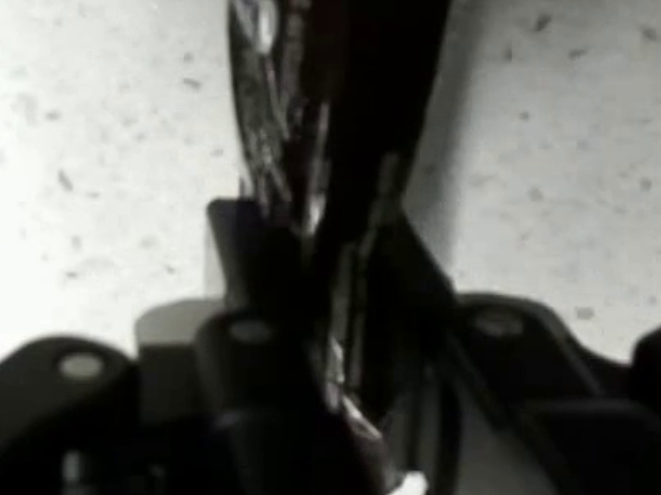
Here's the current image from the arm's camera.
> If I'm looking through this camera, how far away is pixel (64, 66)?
About 188 mm.
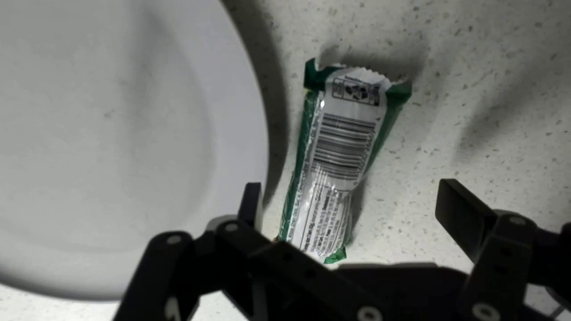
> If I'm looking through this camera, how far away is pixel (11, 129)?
About 187 mm.
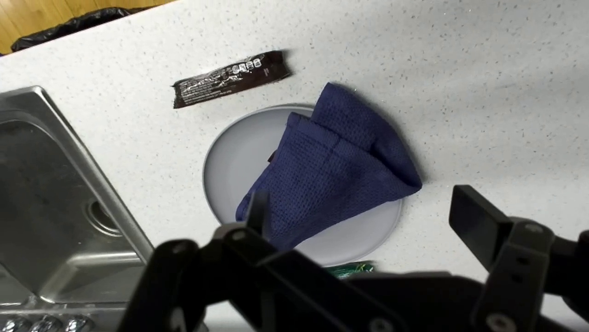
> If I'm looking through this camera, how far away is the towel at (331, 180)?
About 376 mm.
